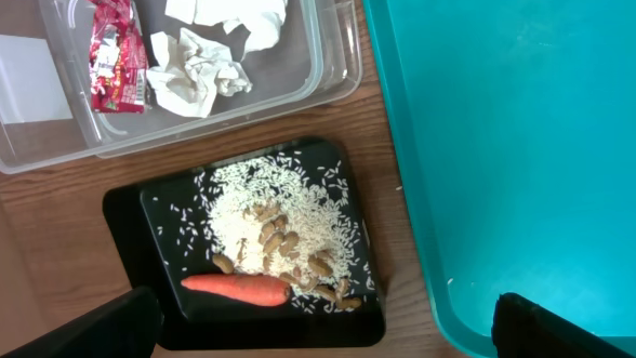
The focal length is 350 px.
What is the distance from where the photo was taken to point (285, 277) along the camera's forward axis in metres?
0.340

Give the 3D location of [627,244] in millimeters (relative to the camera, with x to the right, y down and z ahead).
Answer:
(225, 48, 245)

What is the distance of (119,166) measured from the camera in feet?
1.335

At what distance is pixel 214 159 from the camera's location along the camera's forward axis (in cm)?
35.8

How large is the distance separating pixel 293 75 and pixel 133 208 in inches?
9.37

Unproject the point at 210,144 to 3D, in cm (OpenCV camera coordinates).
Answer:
(-10.8, -3.5, 35.5)

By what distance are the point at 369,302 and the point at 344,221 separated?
0.083m

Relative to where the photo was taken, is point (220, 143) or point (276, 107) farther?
point (220, 143)

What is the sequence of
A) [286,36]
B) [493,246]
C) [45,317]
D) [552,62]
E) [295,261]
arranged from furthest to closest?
1. [45,317]
2. [295,261]
3. [286,36]
4. [493,246]
5. [552,62]

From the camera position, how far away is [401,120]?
0.903 ft

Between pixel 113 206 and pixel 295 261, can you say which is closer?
pixel 295 261

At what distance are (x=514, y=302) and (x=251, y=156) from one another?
0.281 metres

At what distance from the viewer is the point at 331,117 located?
0.998ft

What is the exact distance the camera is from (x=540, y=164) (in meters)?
0.254

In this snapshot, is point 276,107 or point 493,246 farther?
point 276,107

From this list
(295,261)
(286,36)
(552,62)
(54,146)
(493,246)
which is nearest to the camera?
(552,62)

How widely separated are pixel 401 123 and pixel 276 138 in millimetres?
117

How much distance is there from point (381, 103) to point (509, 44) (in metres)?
0.100

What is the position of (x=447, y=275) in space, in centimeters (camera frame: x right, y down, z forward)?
(11.1, 8.3, 29.8)

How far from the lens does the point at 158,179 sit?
0.383 m

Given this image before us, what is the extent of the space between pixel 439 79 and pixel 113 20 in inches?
11.43

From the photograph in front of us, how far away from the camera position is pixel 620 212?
242 mm

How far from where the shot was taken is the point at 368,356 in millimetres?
347
